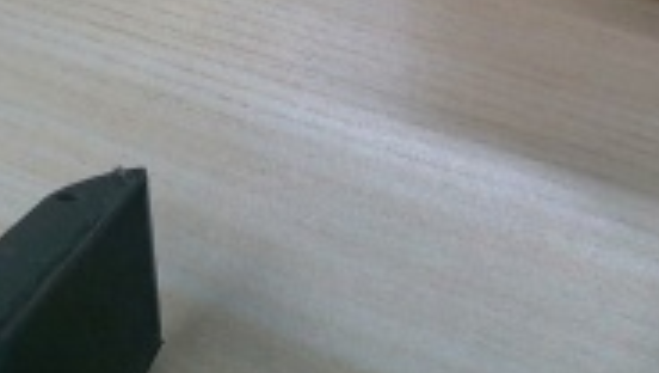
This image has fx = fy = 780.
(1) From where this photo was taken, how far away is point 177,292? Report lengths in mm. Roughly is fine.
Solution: 114
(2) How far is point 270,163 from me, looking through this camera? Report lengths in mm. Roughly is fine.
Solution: 122
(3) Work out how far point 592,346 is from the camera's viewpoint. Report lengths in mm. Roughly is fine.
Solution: 104
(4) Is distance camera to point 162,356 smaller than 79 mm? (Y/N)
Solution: N
